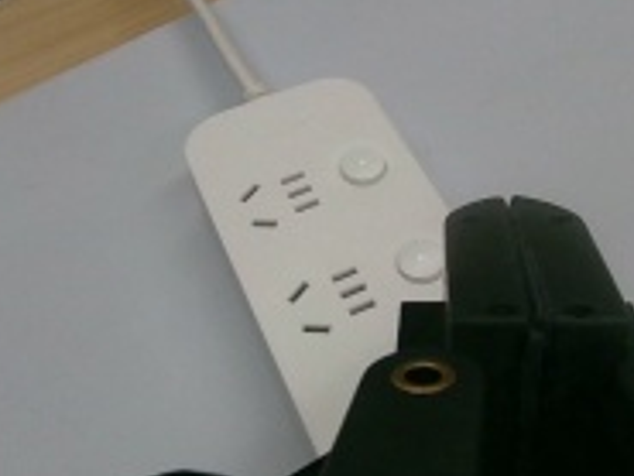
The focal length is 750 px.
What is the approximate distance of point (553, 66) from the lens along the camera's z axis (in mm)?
314

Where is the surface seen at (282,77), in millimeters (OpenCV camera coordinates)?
(-12, -66, 320)

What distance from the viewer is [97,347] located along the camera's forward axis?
0.848 feet

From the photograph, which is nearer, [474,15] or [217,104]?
[217,104]

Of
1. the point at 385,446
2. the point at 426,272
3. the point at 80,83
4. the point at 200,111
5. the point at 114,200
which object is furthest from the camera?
the point at 80,83

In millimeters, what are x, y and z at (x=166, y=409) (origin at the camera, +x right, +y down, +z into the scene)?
(-46, 54, 241)

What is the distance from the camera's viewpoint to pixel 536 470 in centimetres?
8.1

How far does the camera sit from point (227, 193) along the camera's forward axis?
9.70 inches

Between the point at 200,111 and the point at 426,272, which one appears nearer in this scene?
the point at 426,272

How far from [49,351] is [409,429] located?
21.7 cm

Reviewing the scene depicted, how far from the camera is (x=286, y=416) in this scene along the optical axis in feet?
0.760

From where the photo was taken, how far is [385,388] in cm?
7.4

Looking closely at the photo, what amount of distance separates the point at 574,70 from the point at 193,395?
0.204m

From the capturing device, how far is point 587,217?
0.863 ft

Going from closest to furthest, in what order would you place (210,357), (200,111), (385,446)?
(385,446), (210,357), (200,111)

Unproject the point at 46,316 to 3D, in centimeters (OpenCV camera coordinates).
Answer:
(-8.9, 2.7, 26.9)

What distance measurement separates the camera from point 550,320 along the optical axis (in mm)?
78

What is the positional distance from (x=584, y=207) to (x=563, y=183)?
1.4cm

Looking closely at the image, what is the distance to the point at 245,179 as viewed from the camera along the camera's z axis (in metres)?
0.249

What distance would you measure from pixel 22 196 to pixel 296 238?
0.126 metres

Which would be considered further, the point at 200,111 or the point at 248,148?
the point at 200,111

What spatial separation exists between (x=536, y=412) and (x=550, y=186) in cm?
20.8
